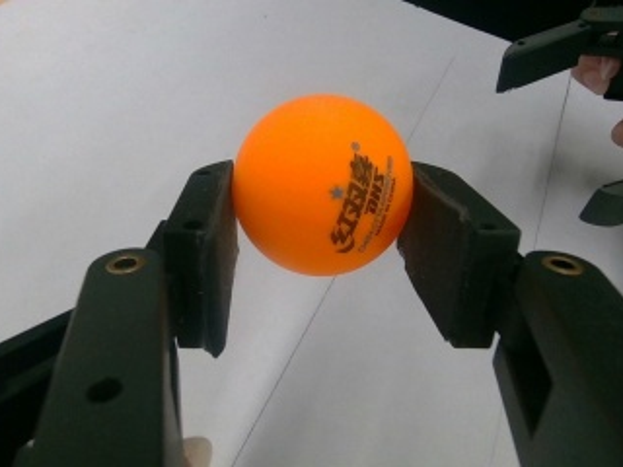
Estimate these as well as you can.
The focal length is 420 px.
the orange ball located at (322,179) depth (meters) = 0.071
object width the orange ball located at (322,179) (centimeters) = 3.4
